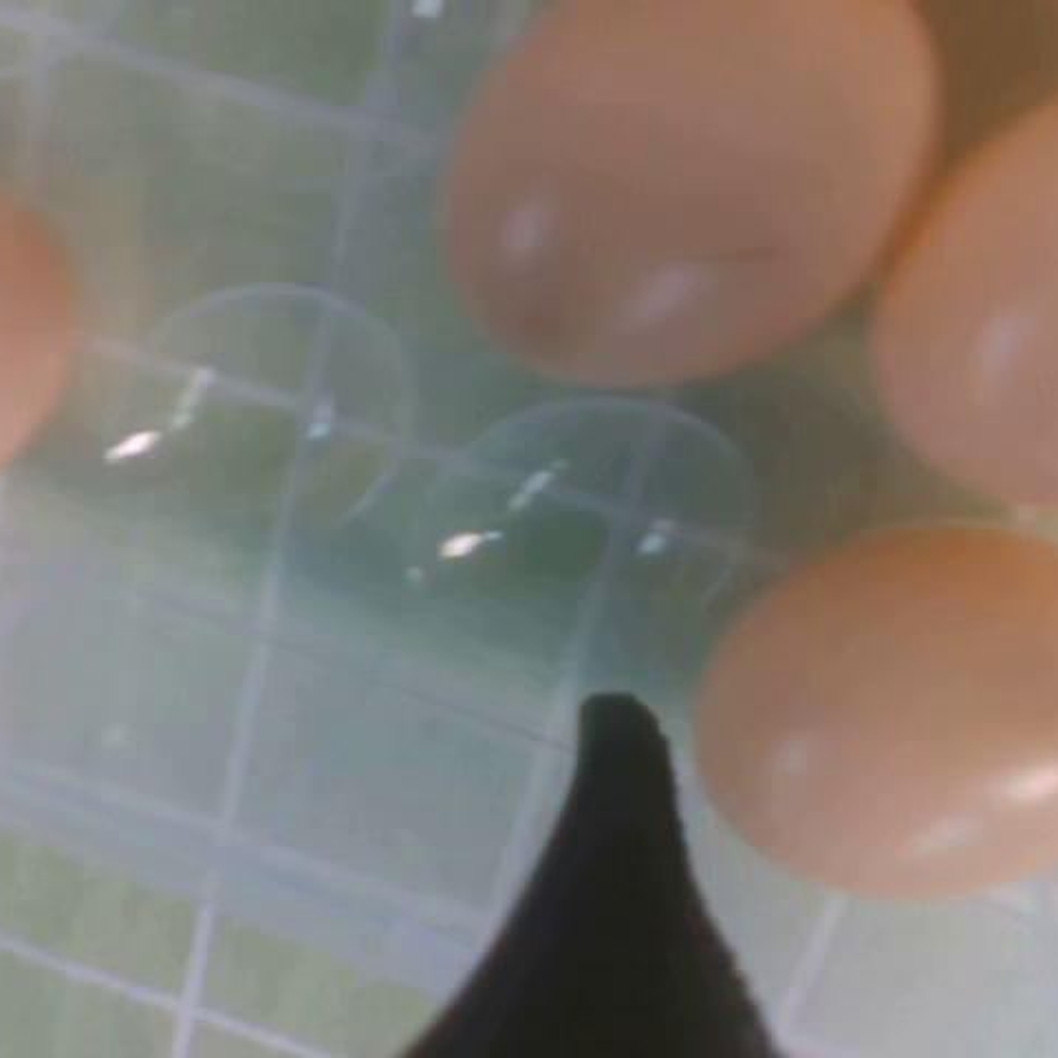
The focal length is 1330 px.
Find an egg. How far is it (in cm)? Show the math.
Position in the image: (935, 710)
Endpoints: (932, 527), (932, 895)
Size in pixels = 895 - 527 = 368 px
Real size ≈ 4.2 cm
Distance from the camera = focal length · real size / size in pixels = 1330 · 4.2 / 368 = 15.2 cm
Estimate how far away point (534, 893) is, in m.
0.080
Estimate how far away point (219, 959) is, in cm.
24.3
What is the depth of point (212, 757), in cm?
22.6
